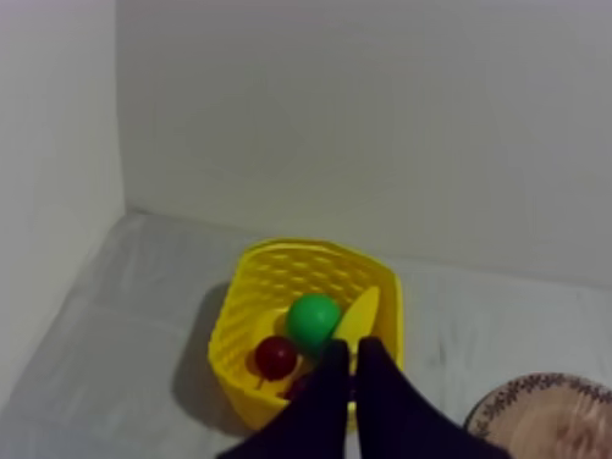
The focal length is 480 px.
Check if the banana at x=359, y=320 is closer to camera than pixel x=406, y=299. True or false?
true

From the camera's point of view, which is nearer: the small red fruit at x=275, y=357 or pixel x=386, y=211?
the small red fruit at x=275, y=357

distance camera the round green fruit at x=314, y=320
22.0 in

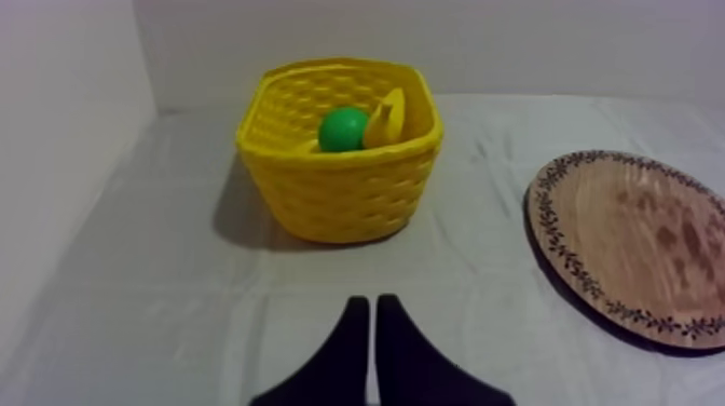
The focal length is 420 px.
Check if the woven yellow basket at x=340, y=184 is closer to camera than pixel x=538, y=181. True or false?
true

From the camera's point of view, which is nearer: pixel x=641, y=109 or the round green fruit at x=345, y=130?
the round green fruit at x=345, y=130

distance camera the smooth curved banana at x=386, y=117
17.5 in

